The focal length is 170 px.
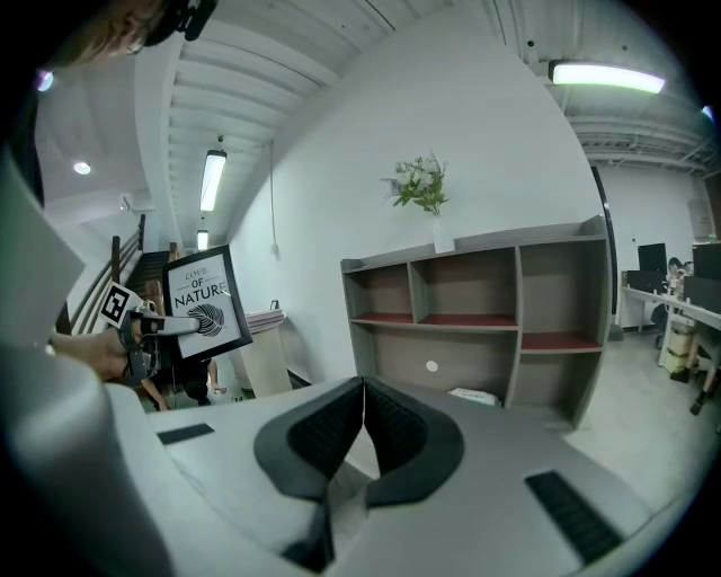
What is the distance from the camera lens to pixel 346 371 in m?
1.05

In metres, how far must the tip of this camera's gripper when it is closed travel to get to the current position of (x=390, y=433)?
0.04

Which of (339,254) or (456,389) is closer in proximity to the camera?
(456,389)

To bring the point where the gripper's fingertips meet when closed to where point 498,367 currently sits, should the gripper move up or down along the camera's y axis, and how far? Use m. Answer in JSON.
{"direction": "down", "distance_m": 0.226}

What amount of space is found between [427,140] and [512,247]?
54.2 cm

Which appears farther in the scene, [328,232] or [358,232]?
[328,232]

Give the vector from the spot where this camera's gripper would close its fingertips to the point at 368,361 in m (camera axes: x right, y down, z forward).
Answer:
(0.039, 0.308, 0.717)

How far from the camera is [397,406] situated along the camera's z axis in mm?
75

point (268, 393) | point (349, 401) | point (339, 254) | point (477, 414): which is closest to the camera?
point (477, 414)

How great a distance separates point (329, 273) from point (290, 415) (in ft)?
3.22

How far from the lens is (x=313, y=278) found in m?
1.14

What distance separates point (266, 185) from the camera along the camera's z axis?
5.089 feet

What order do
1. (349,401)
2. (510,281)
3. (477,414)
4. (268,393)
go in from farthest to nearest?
1. (268,393)
2. (510,281)
3. (349,401)
4. (477,414)

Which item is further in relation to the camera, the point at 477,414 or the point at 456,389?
the point at 456,389

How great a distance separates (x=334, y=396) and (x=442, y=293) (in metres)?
0.61

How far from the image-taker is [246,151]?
1.49 meters

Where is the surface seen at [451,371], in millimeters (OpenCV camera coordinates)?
(357, 329, 605)

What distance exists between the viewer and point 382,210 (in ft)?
2.36

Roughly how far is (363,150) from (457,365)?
108.9 centimetres

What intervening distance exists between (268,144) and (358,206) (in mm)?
1800

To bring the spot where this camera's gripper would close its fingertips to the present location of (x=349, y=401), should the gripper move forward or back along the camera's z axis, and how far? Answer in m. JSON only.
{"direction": "back", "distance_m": 0.019}

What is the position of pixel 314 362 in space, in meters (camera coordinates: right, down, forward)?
(-0.390, 0.591, 1.302)

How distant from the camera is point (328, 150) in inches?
35.04

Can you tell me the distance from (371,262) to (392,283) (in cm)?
14.6

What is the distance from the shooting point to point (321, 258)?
1.05m

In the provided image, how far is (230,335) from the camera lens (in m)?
0.25

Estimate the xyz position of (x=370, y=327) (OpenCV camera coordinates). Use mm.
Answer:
(37, 188, 840)
